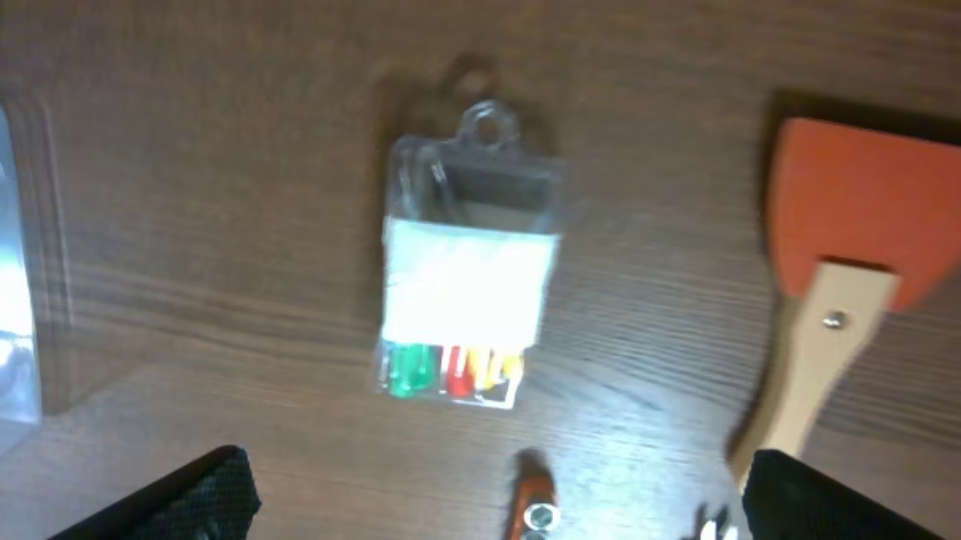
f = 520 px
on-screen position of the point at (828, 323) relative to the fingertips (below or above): above
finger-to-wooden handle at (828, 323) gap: 19.7 centimetres
